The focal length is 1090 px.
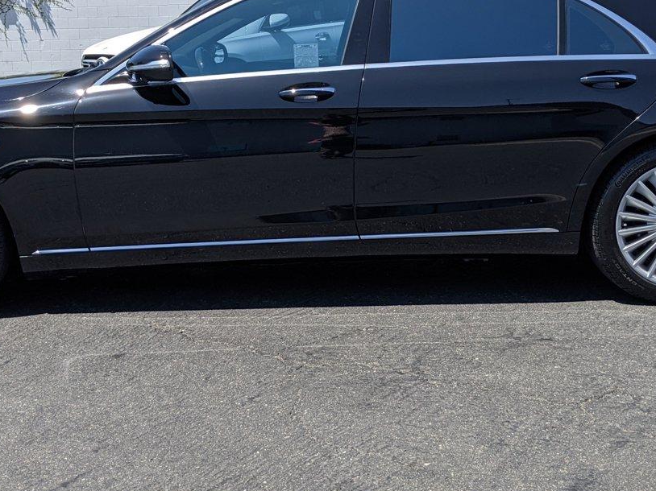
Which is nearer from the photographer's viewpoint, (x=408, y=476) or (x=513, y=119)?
(x=408, y=476)

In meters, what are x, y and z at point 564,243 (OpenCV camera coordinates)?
(1.08, -0.01, 5.00)

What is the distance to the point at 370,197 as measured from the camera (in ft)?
16.1

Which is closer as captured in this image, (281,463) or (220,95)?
(281,463)

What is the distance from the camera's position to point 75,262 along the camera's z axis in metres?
5.04

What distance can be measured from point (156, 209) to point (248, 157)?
0.49 m

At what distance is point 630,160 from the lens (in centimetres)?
495

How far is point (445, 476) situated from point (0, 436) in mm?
1522

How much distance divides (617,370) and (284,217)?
5.29 ft

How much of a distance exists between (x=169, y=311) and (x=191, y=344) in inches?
21.0

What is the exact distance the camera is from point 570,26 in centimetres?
496

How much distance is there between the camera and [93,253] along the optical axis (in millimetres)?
5022

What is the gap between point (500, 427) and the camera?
370 cm

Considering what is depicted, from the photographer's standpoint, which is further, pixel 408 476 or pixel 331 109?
pixel 331 109

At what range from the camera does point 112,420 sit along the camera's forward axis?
3876 millimetres

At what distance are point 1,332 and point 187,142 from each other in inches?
46.6

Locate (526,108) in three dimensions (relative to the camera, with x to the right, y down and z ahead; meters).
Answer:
(0.89, -0.61, 4.84)

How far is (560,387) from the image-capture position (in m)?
4.04

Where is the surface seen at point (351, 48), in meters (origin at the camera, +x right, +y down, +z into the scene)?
(0.11, -0.90, 4.94)

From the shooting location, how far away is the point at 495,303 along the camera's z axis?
5.14m

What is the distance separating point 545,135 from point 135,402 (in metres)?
2.15
